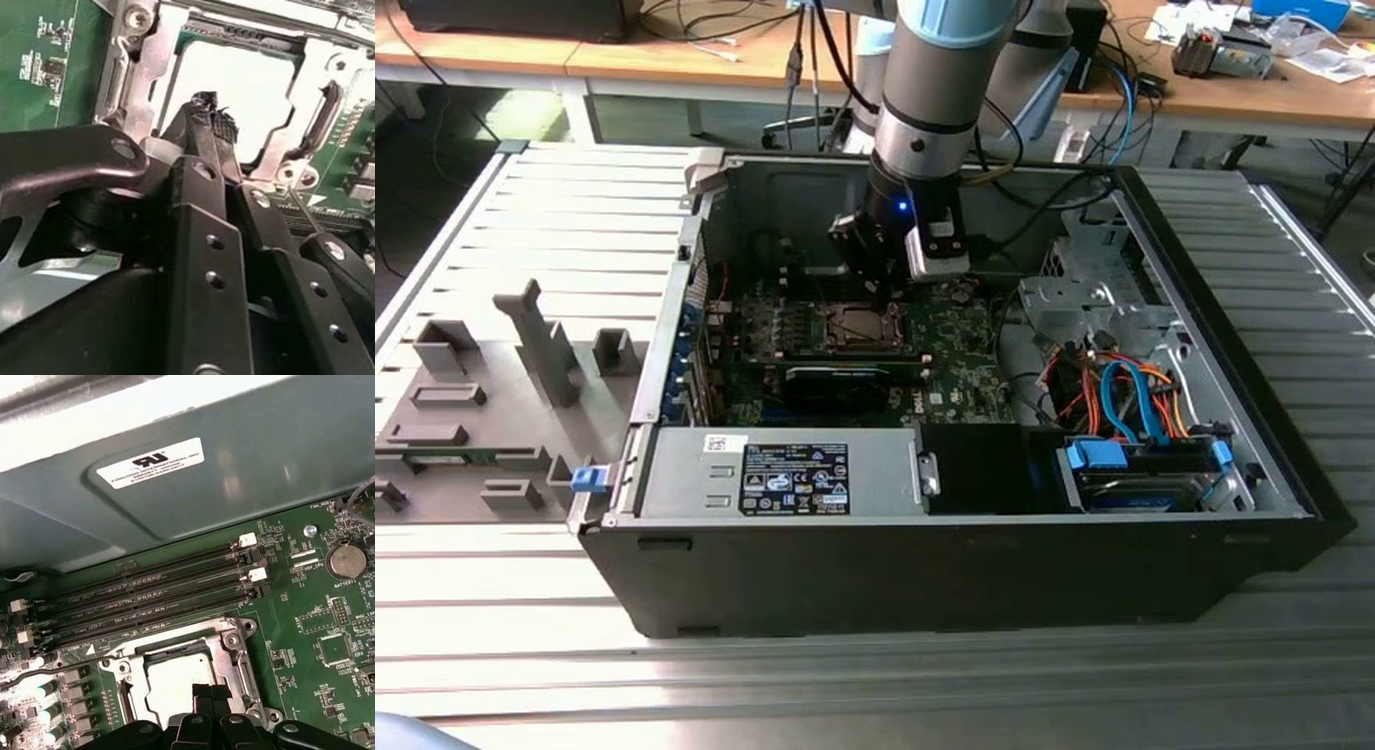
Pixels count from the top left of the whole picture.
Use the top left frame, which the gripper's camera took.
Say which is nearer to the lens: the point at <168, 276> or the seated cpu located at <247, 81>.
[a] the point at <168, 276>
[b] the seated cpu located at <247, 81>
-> [a] the point at <168, 276>
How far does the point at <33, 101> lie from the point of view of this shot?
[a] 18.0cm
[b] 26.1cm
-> [a] 18.0cm
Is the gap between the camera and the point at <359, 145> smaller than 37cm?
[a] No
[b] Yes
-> [b] Yes
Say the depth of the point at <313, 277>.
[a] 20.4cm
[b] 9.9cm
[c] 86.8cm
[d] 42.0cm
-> [b] 9.9cm
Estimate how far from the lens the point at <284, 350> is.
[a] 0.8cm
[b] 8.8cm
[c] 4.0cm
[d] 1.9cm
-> [b] 8.8cm
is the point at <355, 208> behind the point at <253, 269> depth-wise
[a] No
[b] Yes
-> [b] Yes
